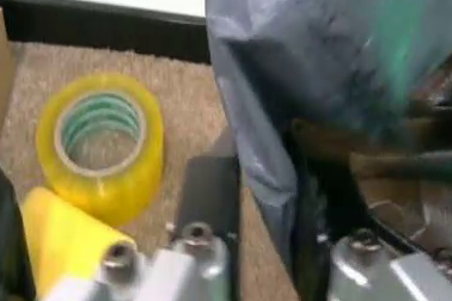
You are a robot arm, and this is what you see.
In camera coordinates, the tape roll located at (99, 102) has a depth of 41 cm.
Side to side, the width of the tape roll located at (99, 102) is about 13 cm.
